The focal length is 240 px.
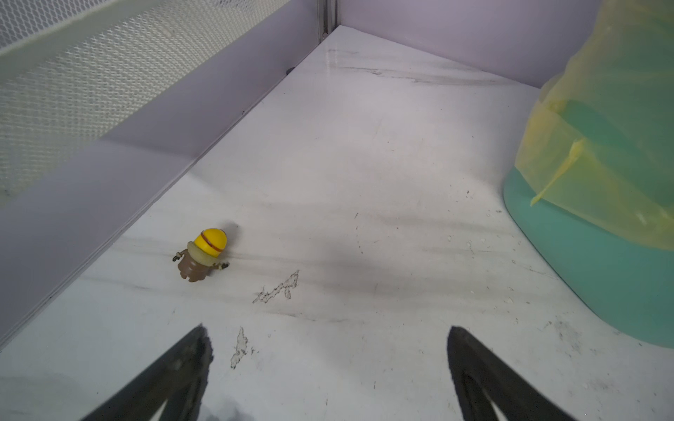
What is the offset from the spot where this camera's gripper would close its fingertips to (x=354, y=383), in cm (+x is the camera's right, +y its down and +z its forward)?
(1.9, 7.9, 9.3)

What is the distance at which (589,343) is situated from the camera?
196 mm

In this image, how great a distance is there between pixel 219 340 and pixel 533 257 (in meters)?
0.300

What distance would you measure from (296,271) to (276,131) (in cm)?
18.0

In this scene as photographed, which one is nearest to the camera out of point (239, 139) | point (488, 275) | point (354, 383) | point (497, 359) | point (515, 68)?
point (497, 359)

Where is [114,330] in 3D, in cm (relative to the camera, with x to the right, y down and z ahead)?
(-19.1, 10.2, 20.9)

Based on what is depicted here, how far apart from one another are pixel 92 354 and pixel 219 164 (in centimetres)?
20.2

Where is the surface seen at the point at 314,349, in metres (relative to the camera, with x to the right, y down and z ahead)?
(-0.014, 0.112, 0.199)

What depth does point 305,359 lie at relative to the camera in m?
0.196

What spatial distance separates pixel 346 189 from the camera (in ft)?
0.894

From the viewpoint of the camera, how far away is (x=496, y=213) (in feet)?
0.830

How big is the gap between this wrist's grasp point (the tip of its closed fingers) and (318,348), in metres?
0.121

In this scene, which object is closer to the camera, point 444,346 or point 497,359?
point 497,359

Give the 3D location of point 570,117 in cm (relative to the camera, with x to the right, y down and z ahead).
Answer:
(15.6, -5.4, 15.4)

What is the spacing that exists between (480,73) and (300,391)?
0.456 m

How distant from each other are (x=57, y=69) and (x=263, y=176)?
188 mm

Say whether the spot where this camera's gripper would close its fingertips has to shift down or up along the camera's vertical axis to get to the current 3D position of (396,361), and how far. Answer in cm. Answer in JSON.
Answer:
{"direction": "down", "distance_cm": 6.7}

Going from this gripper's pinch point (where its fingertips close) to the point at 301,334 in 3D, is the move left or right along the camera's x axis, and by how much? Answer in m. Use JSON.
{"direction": "left", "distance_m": 0.025}

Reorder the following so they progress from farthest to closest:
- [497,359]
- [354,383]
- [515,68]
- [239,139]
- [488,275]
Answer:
[515,68] > [239,139] > [488,275] > [354,383] > [497,359]

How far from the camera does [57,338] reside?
0.208 m

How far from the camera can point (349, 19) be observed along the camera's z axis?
0.445 metres

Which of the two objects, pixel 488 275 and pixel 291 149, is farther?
pixel 291 149

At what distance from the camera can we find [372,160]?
29.0cm

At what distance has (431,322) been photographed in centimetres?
20.6

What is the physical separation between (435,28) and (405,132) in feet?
0.712

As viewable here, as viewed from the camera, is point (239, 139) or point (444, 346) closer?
point (444, 346)

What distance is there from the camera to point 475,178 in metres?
0.275
